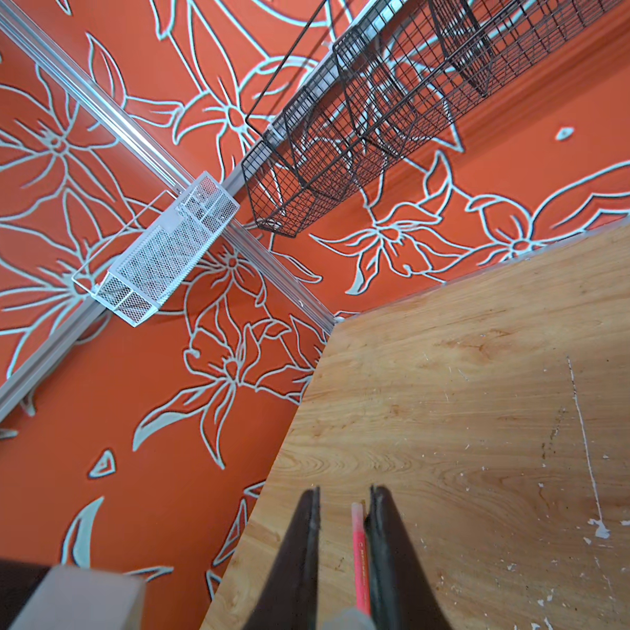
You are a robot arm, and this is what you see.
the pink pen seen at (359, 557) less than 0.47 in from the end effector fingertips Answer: No
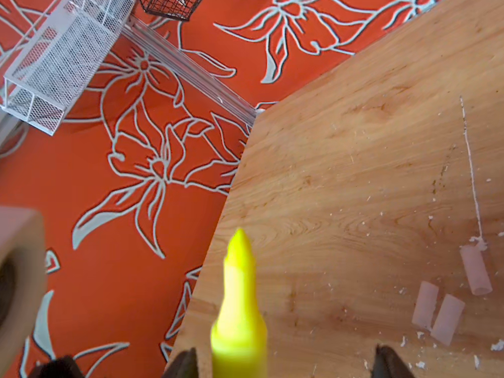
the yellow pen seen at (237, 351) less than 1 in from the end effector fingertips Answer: Yes
